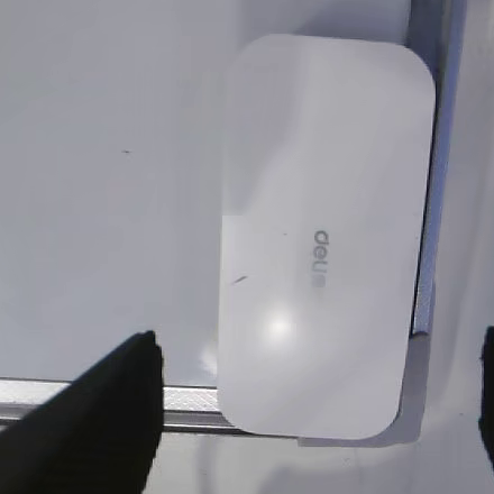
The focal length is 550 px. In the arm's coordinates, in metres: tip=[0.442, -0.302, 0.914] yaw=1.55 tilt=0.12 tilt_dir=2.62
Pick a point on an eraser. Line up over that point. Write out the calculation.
Eraser: pixel (323, 225)
Going straight down, the gripper lands at: (307, 276)
Gap right in the picture ≈ 0.005 m
Gap up in the picture ≈ 0.016 m
Picture right, in the arm's axes = (cos(yaw), sin(yaw)) = (cos(1.55), sin(1.55)) = (0.021, 1.000)
Picture up, in the arm's axes = (-sin(yaw), cos(yaw)) = (-1.000, 0.021)
Move = gap right * picture right + gap up * picture up = 0.005 * (0.021, 1.000) + 0.016 * (-1.000, 0.021) = (-0.016, 0.005) m
New position = tip + move = (0.442, -0.302) + (-0.016, 0.005) = (0.426, -0.297) m
Distance to move = sqrt((-0.016)^2 + 0.005^2) = 0.017 m
Lined up before the move (within 0.02 m)? 0.017 < 0.02, so yes
